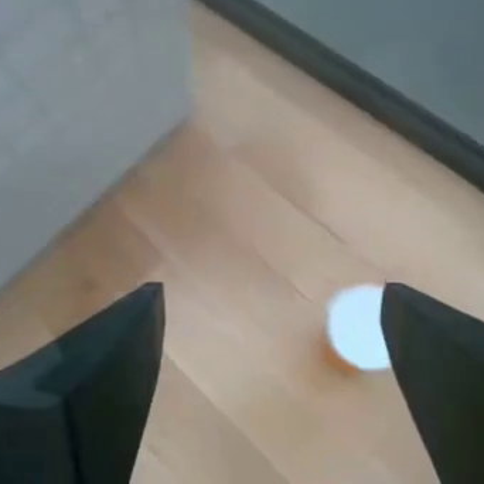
> Does the white cap @ (x=355, y=327) lie left or right of the jaws?
The white cap @ (x=355, y=327) is positioned to the gripper's right.
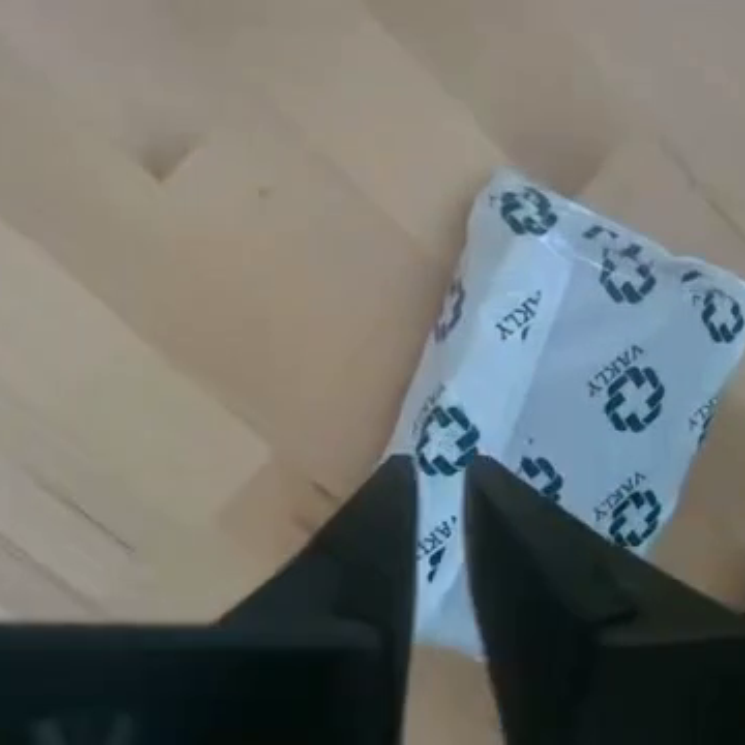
> Does the white dark-dotted soft packet @ (x=582, y=404) lie left or right of the jaws?
The white dark-dotted soft packet @ (x=582, y=404) is positioned to the gripper's right.
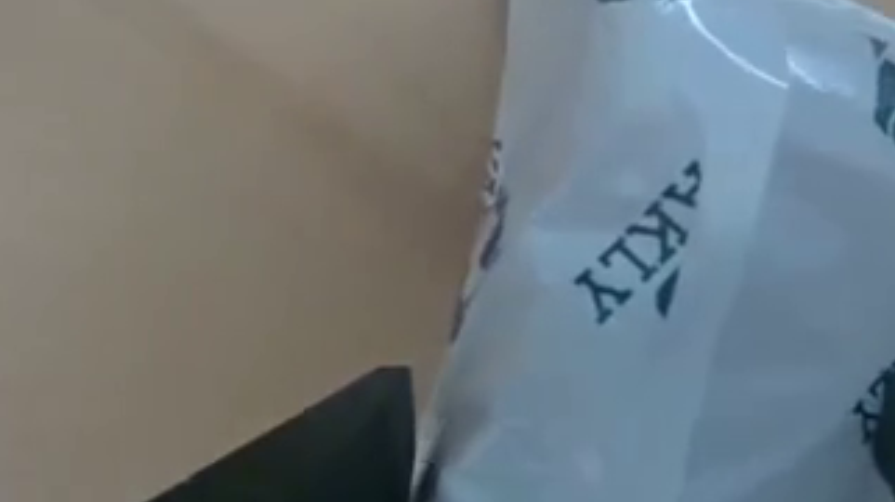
> Does the white soft packet @ (x=851, y=308) lie left or right of the jaws?
The white soft packet @ (x=851, y=308) is positioned to the gripper's right.
